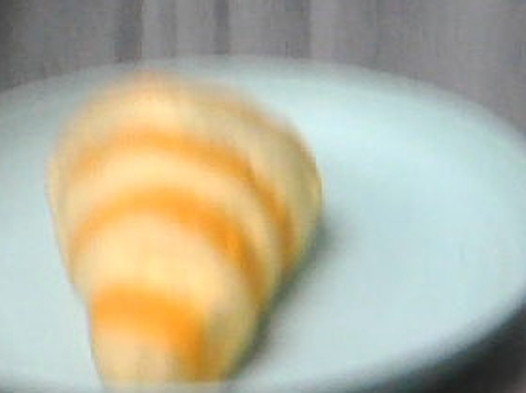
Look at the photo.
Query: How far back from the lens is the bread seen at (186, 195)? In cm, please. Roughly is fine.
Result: It's roughly 24 cm from the lens.
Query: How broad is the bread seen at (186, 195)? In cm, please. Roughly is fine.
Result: It's about 8 cm across.
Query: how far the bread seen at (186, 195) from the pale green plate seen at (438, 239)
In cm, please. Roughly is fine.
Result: They're about 9 cm apart.
